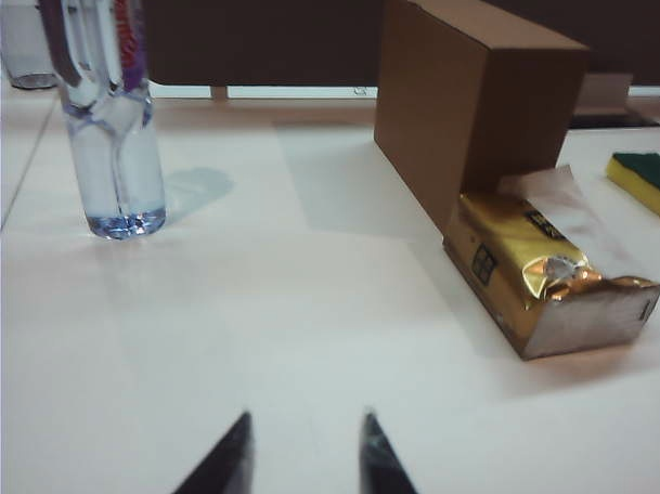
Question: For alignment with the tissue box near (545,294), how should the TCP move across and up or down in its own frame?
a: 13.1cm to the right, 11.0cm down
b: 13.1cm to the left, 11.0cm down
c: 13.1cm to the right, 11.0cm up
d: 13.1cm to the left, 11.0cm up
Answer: a

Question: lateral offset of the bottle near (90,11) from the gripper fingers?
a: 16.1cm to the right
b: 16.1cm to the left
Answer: b

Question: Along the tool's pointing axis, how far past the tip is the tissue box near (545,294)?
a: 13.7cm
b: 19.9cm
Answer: b

